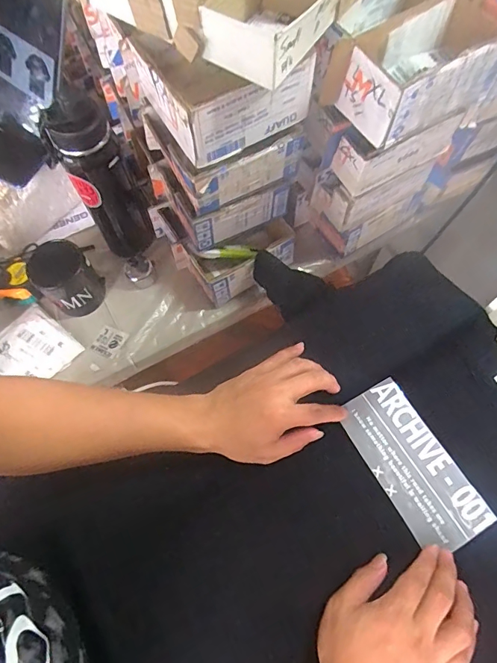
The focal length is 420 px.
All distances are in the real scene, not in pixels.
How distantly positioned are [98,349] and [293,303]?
0.32 metres

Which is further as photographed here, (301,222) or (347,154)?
(301,222)

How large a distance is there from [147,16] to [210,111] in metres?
0.11

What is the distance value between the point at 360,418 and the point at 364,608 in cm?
18.0

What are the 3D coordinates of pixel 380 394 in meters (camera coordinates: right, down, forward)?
(0.152, 0.073, 0.485)

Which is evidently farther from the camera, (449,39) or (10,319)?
(10,319)

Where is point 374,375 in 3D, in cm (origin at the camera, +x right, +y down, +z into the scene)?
(14.9, 5.2, 49.5)

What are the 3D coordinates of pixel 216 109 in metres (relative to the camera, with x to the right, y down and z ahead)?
(-0.032, -0.225, 0.424)

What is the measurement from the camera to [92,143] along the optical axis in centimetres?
51.3

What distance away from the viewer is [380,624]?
356 mm

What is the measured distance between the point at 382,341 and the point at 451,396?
0.10m

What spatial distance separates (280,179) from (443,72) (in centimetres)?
22.0

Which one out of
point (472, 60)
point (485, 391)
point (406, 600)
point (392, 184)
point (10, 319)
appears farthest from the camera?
point (10, 319)

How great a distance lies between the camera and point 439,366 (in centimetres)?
50.8

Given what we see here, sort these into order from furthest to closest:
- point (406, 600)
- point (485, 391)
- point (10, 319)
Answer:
point (10, 319)
point (485, 391)
point (406, 600)

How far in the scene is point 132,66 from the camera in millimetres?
481

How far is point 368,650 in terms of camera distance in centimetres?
34.8

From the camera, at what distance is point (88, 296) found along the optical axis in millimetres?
663

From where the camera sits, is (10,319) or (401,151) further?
(10,319)

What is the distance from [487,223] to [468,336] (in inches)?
17.28

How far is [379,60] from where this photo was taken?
1.568 ft

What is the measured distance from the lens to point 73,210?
2.518 feet

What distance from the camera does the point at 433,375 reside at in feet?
1.65
